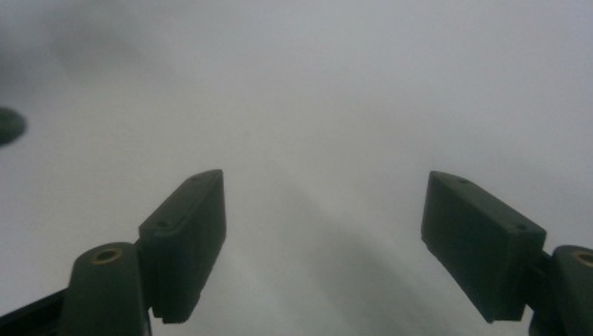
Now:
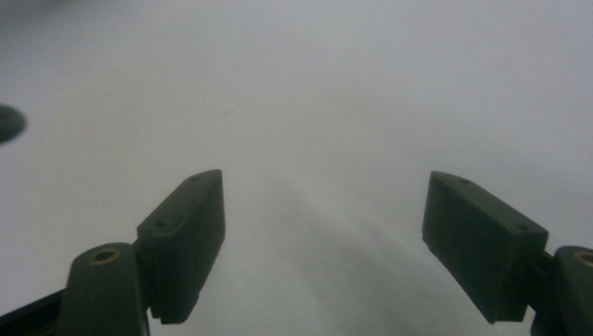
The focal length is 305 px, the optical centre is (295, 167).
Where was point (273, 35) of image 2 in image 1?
[295, 52]
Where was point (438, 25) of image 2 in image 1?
[467, 50]
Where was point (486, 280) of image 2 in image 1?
on the gripper
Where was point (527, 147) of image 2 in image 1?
[560, 190]
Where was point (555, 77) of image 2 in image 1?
[592, 114]
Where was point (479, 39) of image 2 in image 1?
[509, 68]
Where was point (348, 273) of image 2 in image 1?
[370, 317]
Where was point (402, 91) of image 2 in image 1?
[428, 121]
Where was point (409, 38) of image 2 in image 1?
[436, 63]
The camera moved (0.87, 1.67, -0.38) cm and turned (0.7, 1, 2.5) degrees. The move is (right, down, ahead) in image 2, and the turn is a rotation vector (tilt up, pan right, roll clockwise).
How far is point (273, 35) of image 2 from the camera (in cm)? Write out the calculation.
In image 1: (295, 52)
Lens distortion: small
Corrected for the turn = (295, 52) rotated by (-0.7, -1, -2.5) degrees = (285, 56)
Parallax in y = 56 - 35 = 21 px
Pixels from centre = 56 - 167 = -111 px
Depth = (focal length * move down - pixels from centre * move ahead) / parallax = (305 * 1.67 - (-111) * (-0.38)) / 21 = (509.35 - 42.18) / 21 = 467.17 / 21 = 22.2 cm
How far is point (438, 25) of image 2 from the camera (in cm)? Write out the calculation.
In image 1: (467, 50)
Lens distortion: small
Corrected for the turn = (467, 50) rotated by (-0.7, -1, -2.5) degrees = (454, 48)
Parallax in y = 48 - 25 = 23 px
Pixels from centre = 48 - 167 = -119 px
Depth = (focal length * move down - pixels from centre * move ahead) / parallax = (305 * 1.67 - (-119) * (-0.38)) / 23 = (509.35 - 45.22) / 23 = 464.13 / 23 = 20.2 cm
